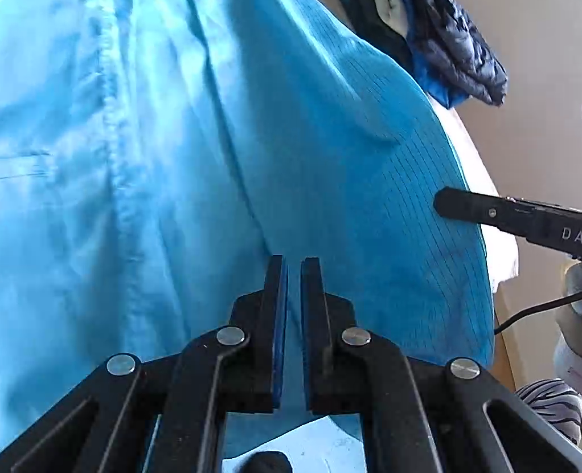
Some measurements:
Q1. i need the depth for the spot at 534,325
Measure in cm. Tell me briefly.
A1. 106.8 centimeters or so.

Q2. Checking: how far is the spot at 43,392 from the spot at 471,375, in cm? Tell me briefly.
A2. ~18.6 centimeters

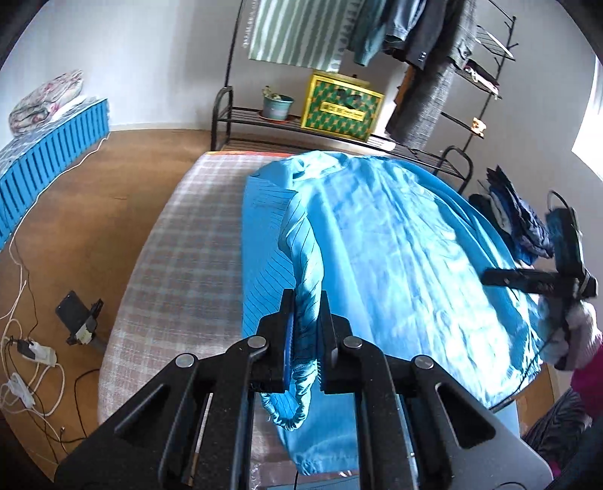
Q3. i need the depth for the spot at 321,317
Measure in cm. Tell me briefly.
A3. 9.8 centimeters or so.

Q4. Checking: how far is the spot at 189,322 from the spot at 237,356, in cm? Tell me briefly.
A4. ~25.9 centimeters

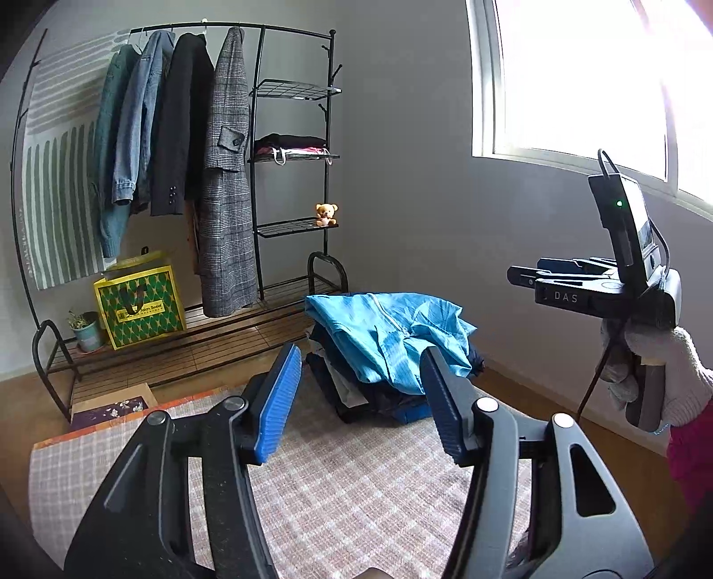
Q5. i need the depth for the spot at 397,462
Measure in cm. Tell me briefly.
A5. 42.6 centimeters or so.

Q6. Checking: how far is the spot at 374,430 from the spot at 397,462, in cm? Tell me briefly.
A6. ~8.9 centimeters

